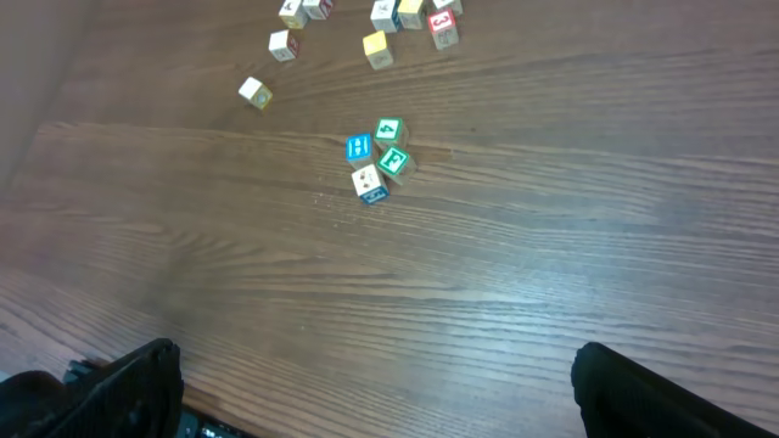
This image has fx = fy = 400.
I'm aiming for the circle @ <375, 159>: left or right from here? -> left
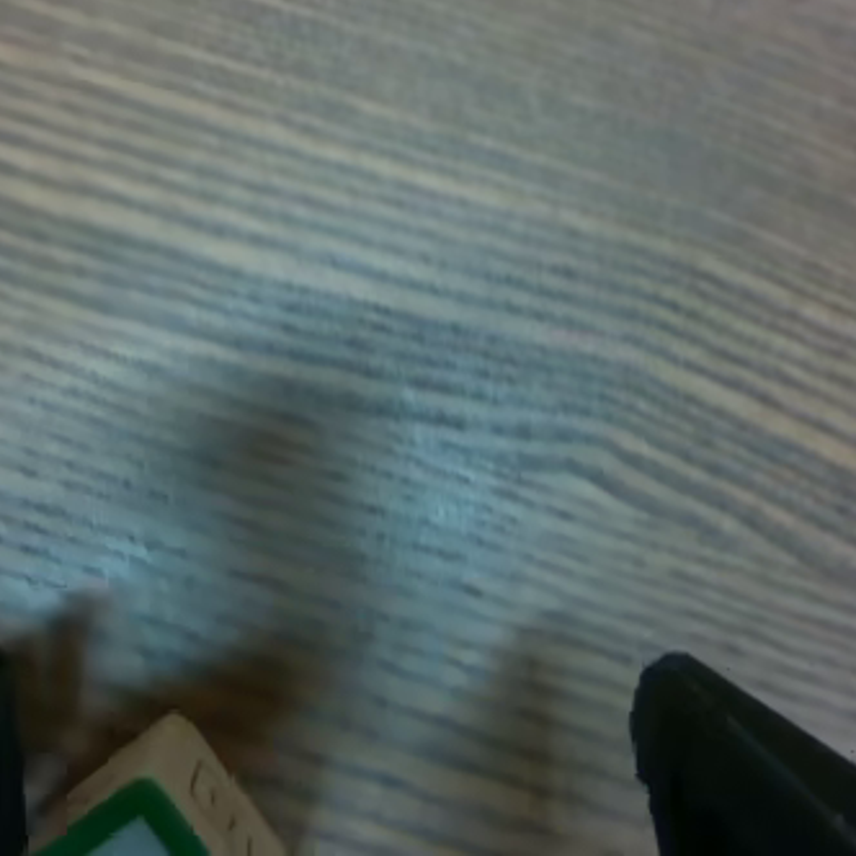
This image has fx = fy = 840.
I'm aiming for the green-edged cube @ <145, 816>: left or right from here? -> left
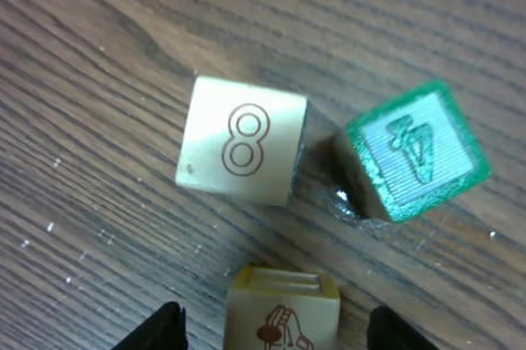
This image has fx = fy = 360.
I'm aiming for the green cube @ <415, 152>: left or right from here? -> right
